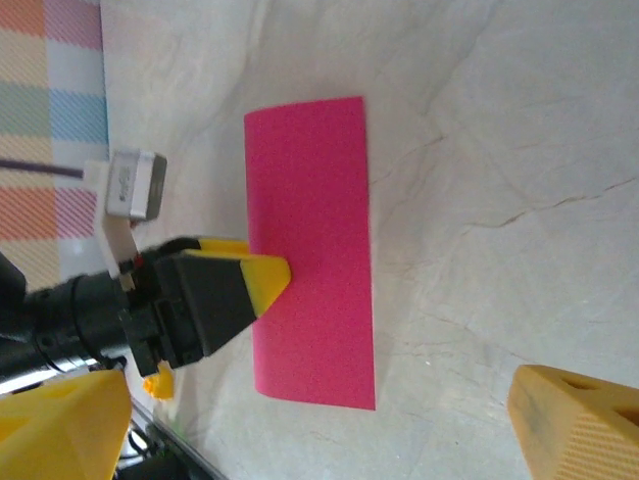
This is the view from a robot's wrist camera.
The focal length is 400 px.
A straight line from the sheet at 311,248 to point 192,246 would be 0.092 meters long.
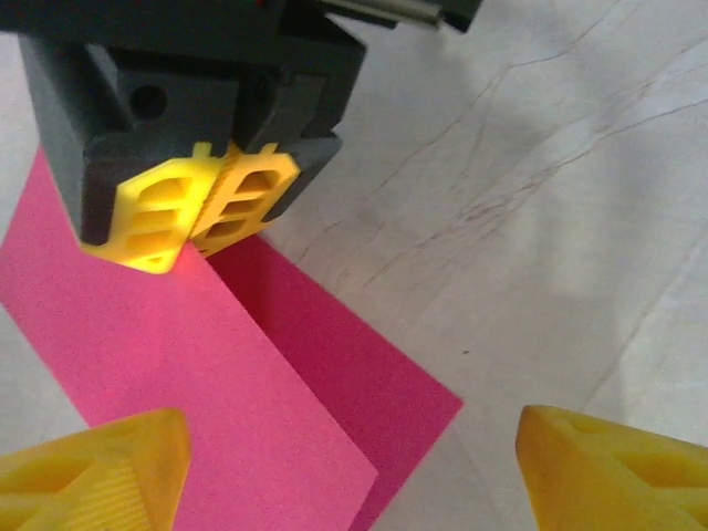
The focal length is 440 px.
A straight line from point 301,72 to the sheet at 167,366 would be 0.100 meters long.
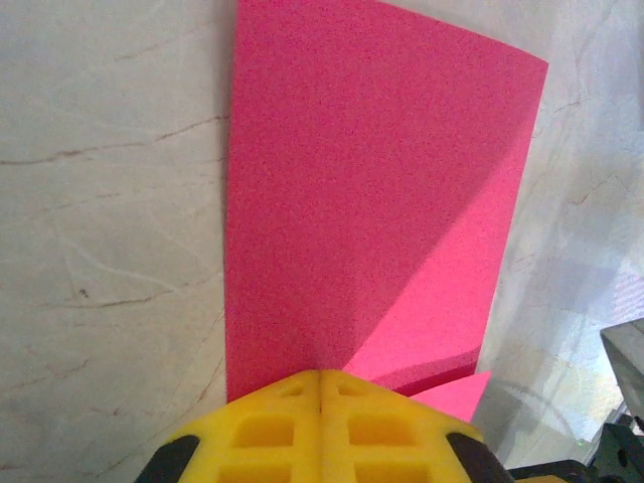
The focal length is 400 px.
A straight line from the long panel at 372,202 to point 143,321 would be 0.055 meters long.
